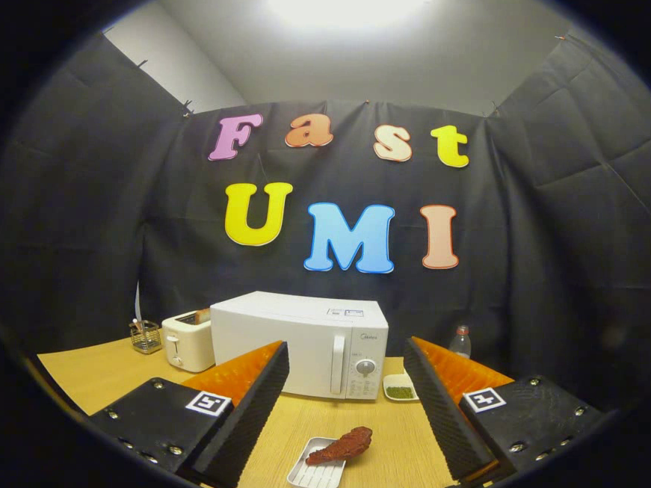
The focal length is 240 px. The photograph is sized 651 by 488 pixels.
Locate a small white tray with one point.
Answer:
(312, 478)

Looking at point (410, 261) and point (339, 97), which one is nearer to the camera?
point (410, 261)

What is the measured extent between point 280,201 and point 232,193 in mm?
246

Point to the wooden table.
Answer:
[86, 371]

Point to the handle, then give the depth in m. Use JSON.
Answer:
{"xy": [337, 364], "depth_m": 0.450}

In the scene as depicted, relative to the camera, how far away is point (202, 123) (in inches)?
45.85

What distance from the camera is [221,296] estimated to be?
3.182ft

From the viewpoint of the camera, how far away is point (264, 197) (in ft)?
3.40

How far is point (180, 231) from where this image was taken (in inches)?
40.77

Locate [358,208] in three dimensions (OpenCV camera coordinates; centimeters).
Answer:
(13.2, -16.4, 98.1)

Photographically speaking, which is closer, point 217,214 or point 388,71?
point 217,214

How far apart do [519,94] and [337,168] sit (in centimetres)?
106.4

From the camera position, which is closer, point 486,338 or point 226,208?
point 486,338

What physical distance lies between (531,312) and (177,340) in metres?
1.16

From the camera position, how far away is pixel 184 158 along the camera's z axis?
1.12 metres

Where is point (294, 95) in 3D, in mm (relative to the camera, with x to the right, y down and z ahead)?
(-357, -1763, 2087)

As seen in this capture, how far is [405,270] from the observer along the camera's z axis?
912 millimetres

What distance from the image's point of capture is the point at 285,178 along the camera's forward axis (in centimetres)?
104.6

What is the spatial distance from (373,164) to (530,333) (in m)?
1.04

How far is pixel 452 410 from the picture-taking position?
2.47 inches
